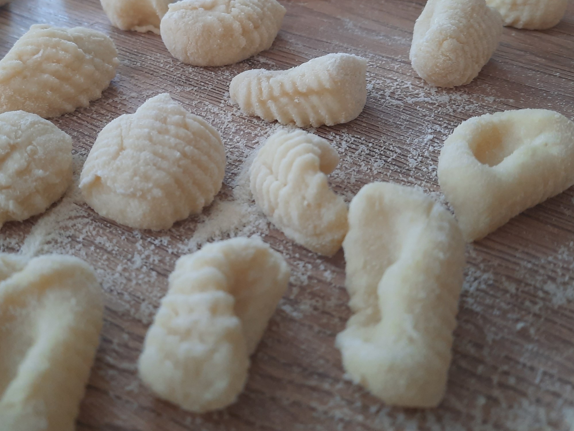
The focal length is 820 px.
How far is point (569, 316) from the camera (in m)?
0.113
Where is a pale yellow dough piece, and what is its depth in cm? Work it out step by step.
Position in the image: (401, 294)
Endpoints: (399, 186), (403, 405)
Span in the image = √((403 − 399)² + (405 − 186)²) = 219 px
True span ≈ 2.9 cm
Distance = focal length × true span ÷ span in the image = 820 × 2.9 ÷ 219 = 10.9 cm
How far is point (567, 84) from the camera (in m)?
0.157
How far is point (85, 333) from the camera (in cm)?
10.7
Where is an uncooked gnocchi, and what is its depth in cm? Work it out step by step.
Position in the image: (154, 167)
Endpoints: (83, 196), (220, 137)
Span in the image = √((220 − 83)² + (196 − 137)²) = 149 px
True span ≈ 2.3 cm
Distance = focal length × true span ÷ span in the image = 820 × 2.3 ÷ 149 = 12.7 cm
